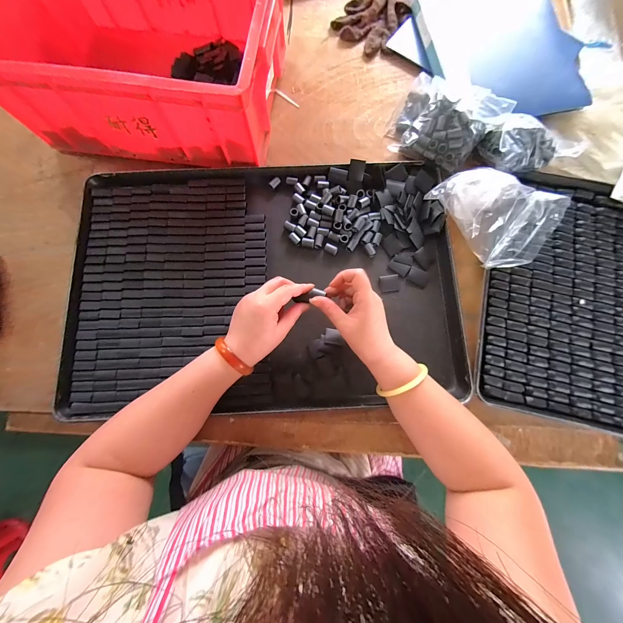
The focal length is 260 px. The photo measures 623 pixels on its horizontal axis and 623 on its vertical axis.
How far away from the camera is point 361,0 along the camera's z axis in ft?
1.760

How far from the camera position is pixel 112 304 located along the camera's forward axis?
40.5 centimetres

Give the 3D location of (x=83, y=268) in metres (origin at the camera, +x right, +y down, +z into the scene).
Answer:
(-0.359, -0.068, 0.414)

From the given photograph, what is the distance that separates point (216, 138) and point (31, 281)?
0.375m

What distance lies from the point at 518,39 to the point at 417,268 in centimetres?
49.2

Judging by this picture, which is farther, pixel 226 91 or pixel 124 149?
pixel 124 149

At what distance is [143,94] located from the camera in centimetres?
35.1

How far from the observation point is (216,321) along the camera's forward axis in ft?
1.330

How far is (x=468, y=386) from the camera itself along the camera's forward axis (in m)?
0.381

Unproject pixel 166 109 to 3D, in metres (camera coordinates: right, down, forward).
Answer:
(-0.206, -0.287, 0.373)

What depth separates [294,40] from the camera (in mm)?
539

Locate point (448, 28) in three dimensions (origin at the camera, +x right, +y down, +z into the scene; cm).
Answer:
(25.8, -53.3, 49.7)

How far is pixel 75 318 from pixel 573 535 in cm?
187.2

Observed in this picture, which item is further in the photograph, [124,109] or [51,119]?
[51,119]

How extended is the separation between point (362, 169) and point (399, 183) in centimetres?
6.9

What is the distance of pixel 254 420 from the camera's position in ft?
1.330

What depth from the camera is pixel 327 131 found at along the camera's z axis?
0.491 m

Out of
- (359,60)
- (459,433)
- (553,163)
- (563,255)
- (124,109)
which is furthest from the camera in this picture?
(359,60)

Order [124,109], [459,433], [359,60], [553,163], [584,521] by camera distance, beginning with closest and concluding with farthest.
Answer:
[459,433] → [124,109] → [553,163] → [359,60] → [584,521]

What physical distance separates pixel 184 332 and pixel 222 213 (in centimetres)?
20.2

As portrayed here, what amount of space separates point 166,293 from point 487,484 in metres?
0.491

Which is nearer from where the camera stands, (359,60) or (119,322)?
(119,322)

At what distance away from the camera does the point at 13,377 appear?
40.2cm
